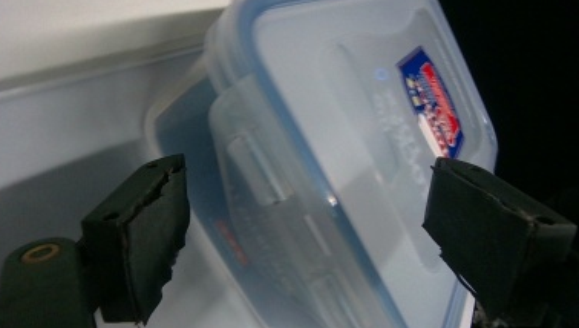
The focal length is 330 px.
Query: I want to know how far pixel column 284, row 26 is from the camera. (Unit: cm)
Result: 9.0 cm
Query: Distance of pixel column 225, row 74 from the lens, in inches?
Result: 3.1 in
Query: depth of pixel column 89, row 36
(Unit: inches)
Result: 4.3 in
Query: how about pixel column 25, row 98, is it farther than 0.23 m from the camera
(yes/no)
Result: No
